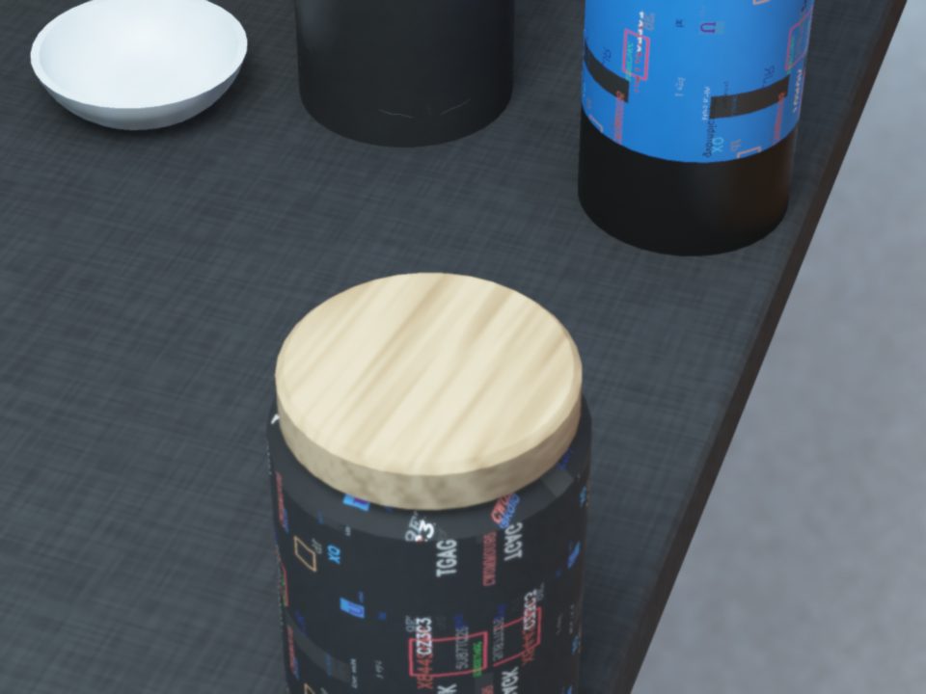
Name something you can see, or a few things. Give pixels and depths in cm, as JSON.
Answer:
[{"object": "bowl", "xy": [139, 60], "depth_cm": 83.2}]

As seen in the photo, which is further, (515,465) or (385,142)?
(385,142)

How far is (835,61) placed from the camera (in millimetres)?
841

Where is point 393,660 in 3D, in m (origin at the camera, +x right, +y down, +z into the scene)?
(-0.017, 0.077, 0.527)

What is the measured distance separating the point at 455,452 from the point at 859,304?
1.33 meters

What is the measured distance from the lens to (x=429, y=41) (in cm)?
76.7

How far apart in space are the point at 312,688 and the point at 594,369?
0.19 m

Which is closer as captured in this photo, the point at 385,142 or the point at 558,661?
the point at 558,661

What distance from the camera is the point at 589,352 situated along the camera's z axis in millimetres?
707

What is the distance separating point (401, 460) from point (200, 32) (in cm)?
38.0

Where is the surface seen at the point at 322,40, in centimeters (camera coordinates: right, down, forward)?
(-5.1, -11.1, 78.0)

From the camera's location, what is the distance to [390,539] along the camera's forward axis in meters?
0.50

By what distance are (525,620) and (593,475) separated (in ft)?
0.46

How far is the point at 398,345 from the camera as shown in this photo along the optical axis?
20.51 inches

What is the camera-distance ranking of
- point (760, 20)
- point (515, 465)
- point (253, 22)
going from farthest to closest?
1. point (253, 22)
2. point (760, 20)
3. point (515, 465)

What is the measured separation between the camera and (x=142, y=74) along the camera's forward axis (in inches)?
32.48

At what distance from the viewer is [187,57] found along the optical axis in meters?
0.83

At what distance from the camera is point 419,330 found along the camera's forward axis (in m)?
0.53
